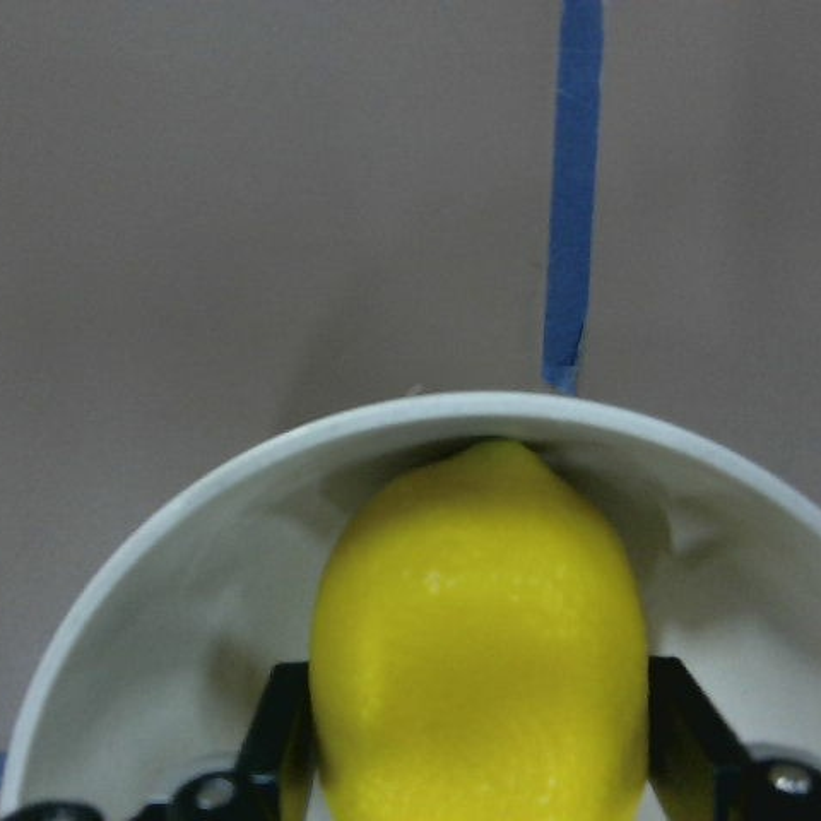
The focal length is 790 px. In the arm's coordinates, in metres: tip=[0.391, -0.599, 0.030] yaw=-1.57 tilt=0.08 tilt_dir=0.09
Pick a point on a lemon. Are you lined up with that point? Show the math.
Lemon: at (478, 654)
Where the gripper would land: (474, 698)
Offset right in the picture: about -0.001 m
Offset up in the picture: about 0.017 m
Picture right, in the arm's axes = (cos(yaw), sin(yaw)) = (cos(-1.57), sin(-1.57)) = (0.001, -1.000)
Picture up, in the arm's axes = (-sin(yaw), cos(yaw)) = (1.000, 0.001)
Move = offset right * picture right + offset up * picture up = -0.001 * (0.001, -1.000) + 0.017 * (1.000, 0.001) = (0.017, 0.001) m
Goal = tip + move = (0.391, -0.599) + (0.017, 0.001) = (0.408, -0.598) m
Distance to move = sqrt(0.017^2 + 0.001^2) = 0.017 m
Lined up (within 0.02 m)? 0.017 < 0.02, so yes
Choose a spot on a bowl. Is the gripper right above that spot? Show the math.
Bowl: at (806, 645)
Where the gripper would land: (474, 698)
Offset right in the picture: about 0.075 m
Offset up in the picture: about 0.004 m
Picture right, in the arm's axes = (cos(yaw), sin(yaw)) = (cos(-1.57), sin(-1.57)) = (0.001, -1.000)
Picture up, in the arm's axes = (-sin(yaw), cos(yaw)) = (1.000, 0.001)
Move = offset right * picture right + offset up * picture up = 0.075 * (0.001, -1.000) + 0.004 * (1.000, 0.001) = (0.004, -0.075) m
Goal = tip + move = (0.391, -0.599) + (0.004, -0.075) = (0.395, -0.674) m
Distance to move = sqrt(0.004^2 + (-0.075)^2) = 0.075 m
Lined up (within 0.02 m)? 0.075 >= 0.02, so no
